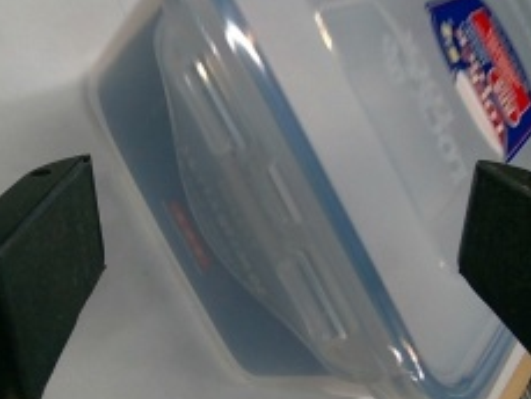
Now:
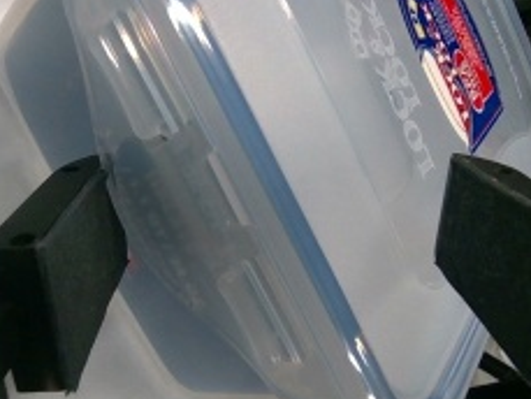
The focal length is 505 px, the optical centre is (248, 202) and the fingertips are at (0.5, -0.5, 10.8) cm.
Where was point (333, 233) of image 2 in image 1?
[373, 230]
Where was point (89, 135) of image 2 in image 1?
[171, 152]
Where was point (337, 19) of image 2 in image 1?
[375, 49]
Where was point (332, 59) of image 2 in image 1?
[371, 83]
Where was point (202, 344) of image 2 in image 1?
[265, 328]
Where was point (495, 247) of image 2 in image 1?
[527, 256]
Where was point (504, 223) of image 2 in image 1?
out of view
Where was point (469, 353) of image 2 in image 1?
[502, 341]
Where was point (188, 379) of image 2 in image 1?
[251, 363]
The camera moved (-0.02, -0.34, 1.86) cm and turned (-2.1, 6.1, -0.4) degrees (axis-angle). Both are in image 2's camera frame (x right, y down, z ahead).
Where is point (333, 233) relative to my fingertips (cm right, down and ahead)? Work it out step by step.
Match in image 1: (373, 230)
Lens distortion: small
Corrected for the turn = (373, 230) rotated by (2.1, -6.1, 0.4) degrees = (317, 212)
Parallax in y = 212 - 233 = -21 px
Pixels from centre = 212 - 202 = 10 px
Depth = (focal length × move down - pixels from centre × move ahead) / parallax = (505 × (-0.34) - 10 × 1.86) / (-21) = (-171.7 - 18.6) / (-21) = -190.3 / (-21) = 9.1 cm
Right of the camera = (x - centre x) × depth / focal length = (333 - 248) × 9.1 / 505 = 1.5 cm
Down from the camera = (y - centre y) × depth / focal length = (233 - 202) × 9.1 / 505 = 0.6 cm
From the fingertips = (right, down, depth) - fingertips = (1.5, 0.6, 9.1) - (0.5, -0.5, 10.8) = (1.0, 1.1, -1.7) cm
Between the fingers? yes
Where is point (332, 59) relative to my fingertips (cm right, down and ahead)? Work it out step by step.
Match in image 1: (371, 83)
Lens distortion: small
Corrected for the turn = (371, 83) rotated by (2.1, -6.1, 0.4) degrees = (317, 67)
Parallax in x = 317 - 332 = -15 px
Pixels from centre = 317 - 248 = 69 px
Depth = (focal length × move right - pixels from centre × move ahead) / parallax = (505 × (-0.02) - 69 × 1.86) / (-15) = (-10.1 - 128.34) / (-15) = -138.44 / (-15) = 9.2 cm
Right of the camera = (x - centre x) × depth / focal length = (332 - 248) × 9.2 / 505 = 1.5 cm
Down from the camera = (y - centre y) × depth / focal length = (59 - 202) × 9.2 / 505 = -2.6 cm
From the fingertips = (right, down, depth) - fingertips = (1.5, -2.6, 9.2) - (0.5, -0.5, 10.8) = (1.0, -2.1, -1.6) cm
Between the fingers? no
